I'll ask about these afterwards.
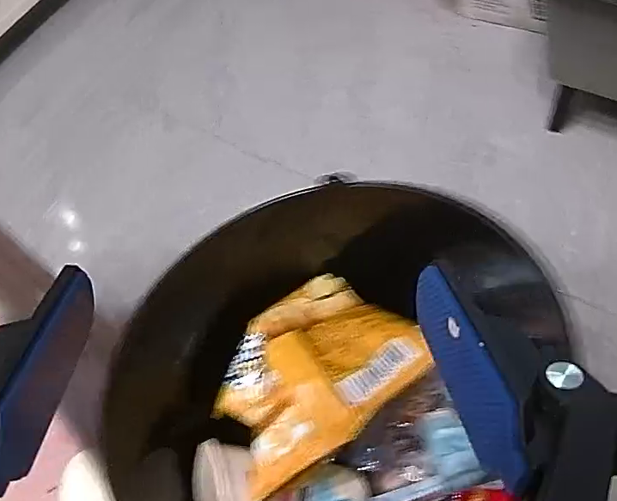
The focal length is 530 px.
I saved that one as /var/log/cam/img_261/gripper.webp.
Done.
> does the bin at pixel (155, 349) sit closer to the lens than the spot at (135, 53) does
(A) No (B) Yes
B
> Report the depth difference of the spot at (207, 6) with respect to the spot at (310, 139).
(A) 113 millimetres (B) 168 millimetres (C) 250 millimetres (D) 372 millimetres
D
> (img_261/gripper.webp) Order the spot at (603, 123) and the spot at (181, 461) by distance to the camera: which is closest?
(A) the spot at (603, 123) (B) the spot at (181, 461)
B
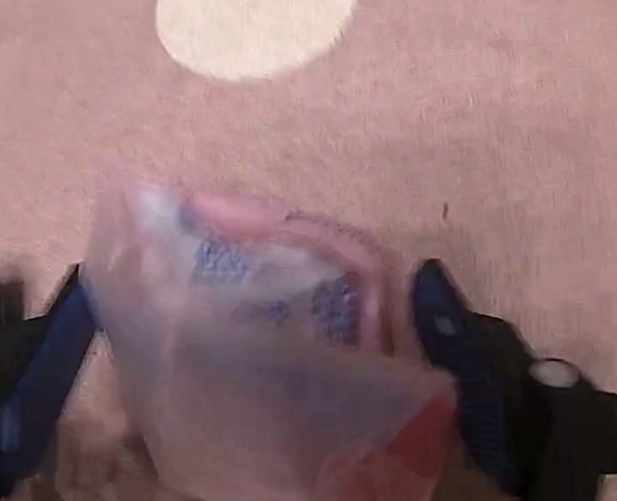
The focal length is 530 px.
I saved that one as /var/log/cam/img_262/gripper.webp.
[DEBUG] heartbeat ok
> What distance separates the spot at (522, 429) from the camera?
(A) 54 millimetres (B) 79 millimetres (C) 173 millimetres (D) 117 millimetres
B
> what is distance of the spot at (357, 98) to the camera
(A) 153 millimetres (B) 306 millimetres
A
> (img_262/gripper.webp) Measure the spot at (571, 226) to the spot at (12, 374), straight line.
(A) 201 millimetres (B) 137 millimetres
B
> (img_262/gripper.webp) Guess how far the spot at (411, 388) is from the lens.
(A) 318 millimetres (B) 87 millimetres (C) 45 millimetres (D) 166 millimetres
B
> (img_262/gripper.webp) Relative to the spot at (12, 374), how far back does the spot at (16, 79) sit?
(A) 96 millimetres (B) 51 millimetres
A
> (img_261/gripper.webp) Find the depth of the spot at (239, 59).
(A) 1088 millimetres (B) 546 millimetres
A
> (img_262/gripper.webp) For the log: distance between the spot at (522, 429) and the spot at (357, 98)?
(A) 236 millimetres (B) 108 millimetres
B
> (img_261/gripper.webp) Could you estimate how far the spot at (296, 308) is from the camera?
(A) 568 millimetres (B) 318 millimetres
B
